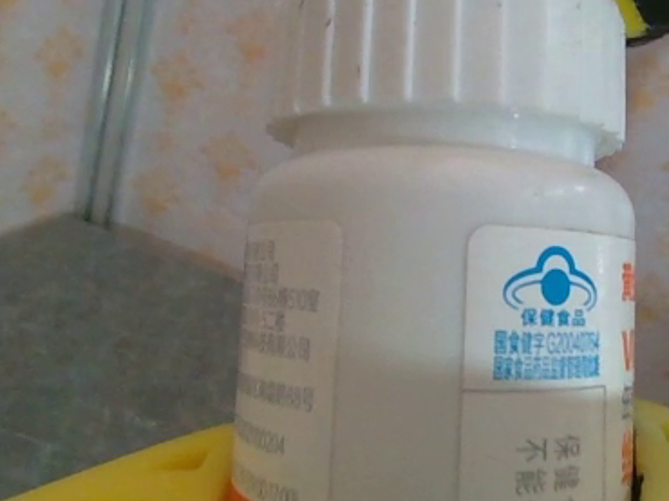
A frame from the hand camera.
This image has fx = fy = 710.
- estimated depth of the surface at x=136, y=161: 76 cm
- foreground pick, the surface at x=646, y=283 vs the surface at x=496, y=337: the surface at x=496, y=337
- est. distance the surface at x=136, y=161 to the surface at x=646, y=283: 52 cm
- the surface at x=292, y=127 / the surface at x=402, y=261 distance: 2 cm
- depth of the surface at x=292, y=127: 7 cm
- depth of the surface at x=534, y=321: 6 cm
- the surface at x=465, y=73 observed depth: 6 cm
